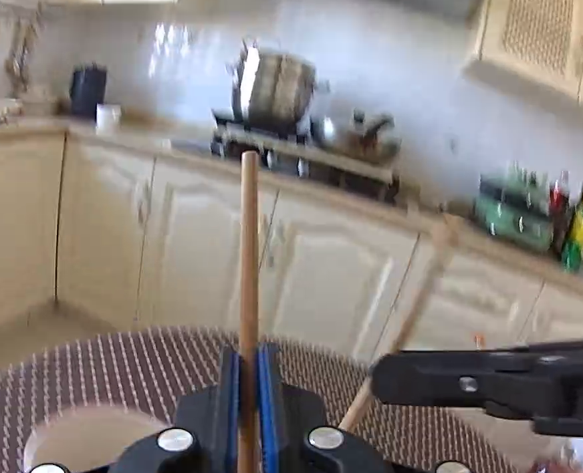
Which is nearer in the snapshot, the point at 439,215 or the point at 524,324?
the point at 524,324

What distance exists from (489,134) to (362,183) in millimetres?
709

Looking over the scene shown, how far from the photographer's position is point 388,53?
1591mm

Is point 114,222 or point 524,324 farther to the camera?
point 114,222

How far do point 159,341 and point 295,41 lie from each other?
158.5cm

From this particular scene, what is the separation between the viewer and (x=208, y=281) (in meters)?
1.296

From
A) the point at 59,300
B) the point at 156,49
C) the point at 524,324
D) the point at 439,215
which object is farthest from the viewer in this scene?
the point at 156,49

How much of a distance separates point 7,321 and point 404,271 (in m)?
1.397

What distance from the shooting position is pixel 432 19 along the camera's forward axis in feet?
4.950

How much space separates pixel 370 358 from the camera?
1226 millimetres

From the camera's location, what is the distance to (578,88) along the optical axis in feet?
3.701

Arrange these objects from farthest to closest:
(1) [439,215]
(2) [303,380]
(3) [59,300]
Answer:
(3) [59,300]
(1) [439,215]
(2) [303,380]

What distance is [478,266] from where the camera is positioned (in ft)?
3.605

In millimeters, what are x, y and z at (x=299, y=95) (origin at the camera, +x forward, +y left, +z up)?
(1403, -35, 500)

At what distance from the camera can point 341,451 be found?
72 millimetres

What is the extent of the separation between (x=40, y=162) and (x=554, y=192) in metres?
1.929

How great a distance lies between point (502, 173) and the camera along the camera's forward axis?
1578 mm

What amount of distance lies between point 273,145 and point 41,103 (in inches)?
45.04

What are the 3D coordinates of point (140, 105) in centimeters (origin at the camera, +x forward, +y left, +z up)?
(191.6, 75.0, 67.6)

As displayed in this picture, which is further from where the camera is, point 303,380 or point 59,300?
point 59,300

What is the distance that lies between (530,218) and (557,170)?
59.0 centimetres

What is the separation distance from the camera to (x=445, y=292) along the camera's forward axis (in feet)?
3.723

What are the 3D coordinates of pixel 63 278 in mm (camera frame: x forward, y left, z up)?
(1470, 908, -162)
